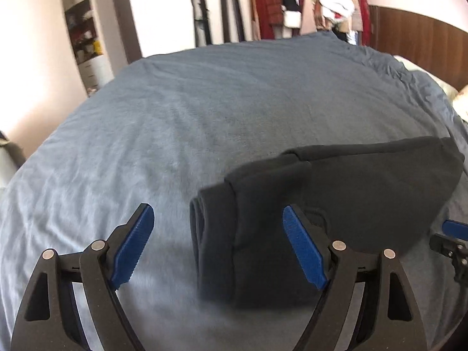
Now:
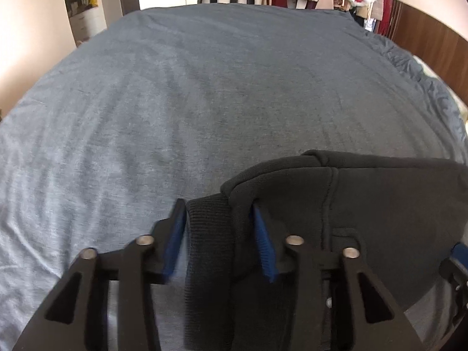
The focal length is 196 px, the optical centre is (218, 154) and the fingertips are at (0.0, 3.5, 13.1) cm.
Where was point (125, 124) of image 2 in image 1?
[145, 151]
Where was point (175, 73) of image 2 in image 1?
[179, 112]
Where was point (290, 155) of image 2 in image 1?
[264, 156]
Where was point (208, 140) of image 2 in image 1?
[204, 154]
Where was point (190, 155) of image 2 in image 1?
[192, 164]
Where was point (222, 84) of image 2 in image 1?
[215, 116]
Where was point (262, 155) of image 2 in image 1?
[243, 159]
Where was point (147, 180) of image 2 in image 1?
[163, 182]
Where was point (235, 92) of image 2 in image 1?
[224, 120]
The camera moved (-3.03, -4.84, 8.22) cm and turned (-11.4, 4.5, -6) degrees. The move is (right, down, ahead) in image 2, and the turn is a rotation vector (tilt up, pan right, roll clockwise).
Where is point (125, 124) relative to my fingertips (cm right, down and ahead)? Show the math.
In image 1: (145, 151)
Lens distortion: too large to triangulate
Estimated depth ≈ 23.7 cm
Right of the camera ≈ -12.2 cm
Down from the camera ≈ -3.9 cm
From the fingertips = (right, down, depth) - fingertips = (-12.2, -3.9, 23.7) - (0.0, 3.5, 13.1) = (-12.2, -7.4, 10.6) cm
Would the fingertips close on that exact spot? no
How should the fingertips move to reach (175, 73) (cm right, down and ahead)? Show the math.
In image 1: (179, 112)
Lens distortion: too large to triangulate
Estimated depth ≈ 31.9 cm
Right of the camera ≈ -7.5 cm
Down from the camera ≈ -14.3 cm
From the fingertips = (right, down, depth) - fingertips = (-7.5, -14.3, 31.9) - (0.0, 3.5, 13.1) = (-7.5, -17.8, 18.8) cm
Would the fingertips close on that exact spot? no
